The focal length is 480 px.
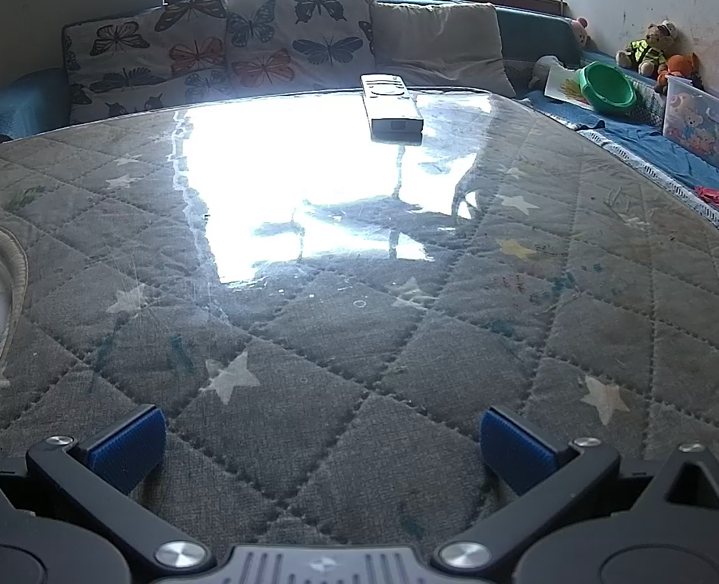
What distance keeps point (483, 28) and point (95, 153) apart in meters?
1.849

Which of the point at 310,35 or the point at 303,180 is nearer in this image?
the point at 303,180

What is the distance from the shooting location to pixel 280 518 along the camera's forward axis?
12.8 centimetres

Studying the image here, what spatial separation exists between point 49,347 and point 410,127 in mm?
323

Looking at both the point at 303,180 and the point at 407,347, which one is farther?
the point at 303,180

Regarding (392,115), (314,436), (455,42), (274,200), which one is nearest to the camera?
(314,436)

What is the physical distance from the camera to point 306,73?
1592mm

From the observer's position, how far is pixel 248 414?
6.24 inches

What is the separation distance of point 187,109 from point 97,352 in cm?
35.4

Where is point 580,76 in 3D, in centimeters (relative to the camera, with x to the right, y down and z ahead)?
(92.2, -87.5, 171.2)

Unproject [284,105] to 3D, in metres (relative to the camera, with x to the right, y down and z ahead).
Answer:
(-0.072, -0.186, 0.455)

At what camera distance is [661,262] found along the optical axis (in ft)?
0.833

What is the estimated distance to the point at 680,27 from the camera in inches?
60.63

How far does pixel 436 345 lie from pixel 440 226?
0.098 metres

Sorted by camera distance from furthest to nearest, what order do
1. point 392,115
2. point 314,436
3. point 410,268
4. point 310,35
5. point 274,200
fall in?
point 310,35
point 392,115
point 274,200
point 410,268
point 314,436

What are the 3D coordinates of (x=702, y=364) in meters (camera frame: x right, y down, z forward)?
(0.161, 0.033, 0.185)

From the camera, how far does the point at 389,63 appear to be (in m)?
1.690

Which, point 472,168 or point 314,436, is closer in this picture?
point 314,436

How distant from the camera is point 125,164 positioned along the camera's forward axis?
0.330 metres

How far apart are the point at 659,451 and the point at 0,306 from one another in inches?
11.85

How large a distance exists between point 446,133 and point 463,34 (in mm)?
1628

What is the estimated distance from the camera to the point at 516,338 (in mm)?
196

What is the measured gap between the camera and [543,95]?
1.843m
